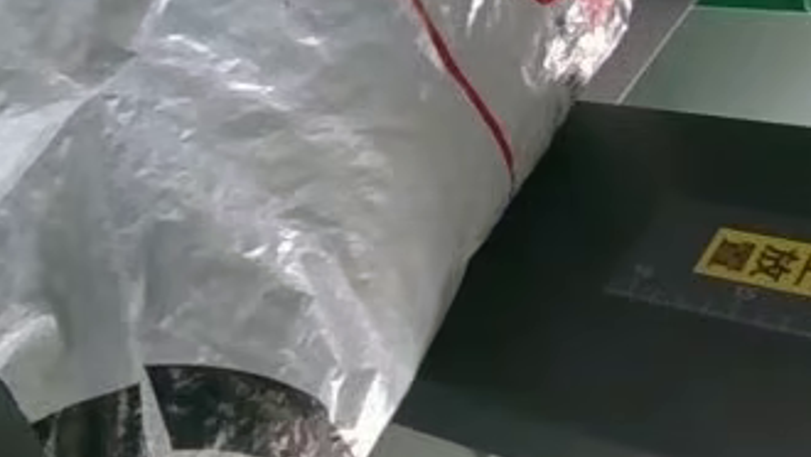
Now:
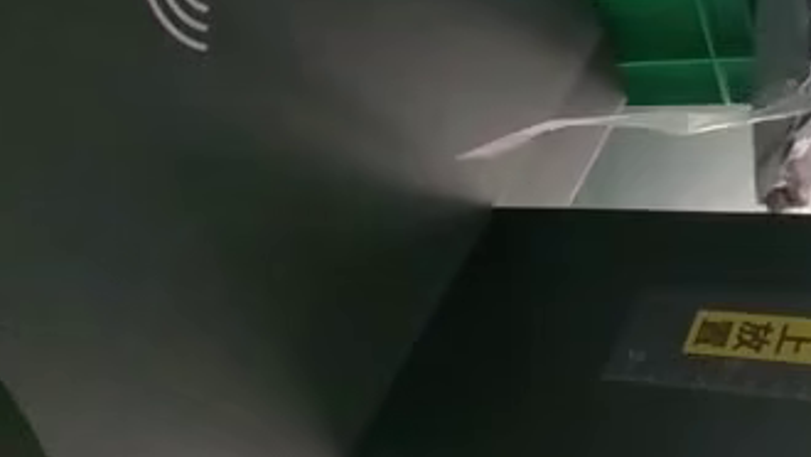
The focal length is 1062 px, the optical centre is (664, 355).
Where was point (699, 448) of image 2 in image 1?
[695, 380]
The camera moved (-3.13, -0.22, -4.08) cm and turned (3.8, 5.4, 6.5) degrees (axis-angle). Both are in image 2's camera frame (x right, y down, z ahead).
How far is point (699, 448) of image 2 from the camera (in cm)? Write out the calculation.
Match in image 1: (695, 380)
Lens distortion: small
Corrected for the turn = (695, 380) rotated by (-3.8, -5.4, -6.5) degrees = (602, 453)
Disparity in x = 602 - 699 = -97 px
Pixels from centre = 602 - 664 = -62 px
Depth = (focal length * move right - pixels from centre * move ahead) / disparity = (1062 * (-3.13) - (-62) * (-4.08)) / (-97) = (-3324.06 - 252.96) / (-97) = -3577.02 / (-97) = 36.9 cm
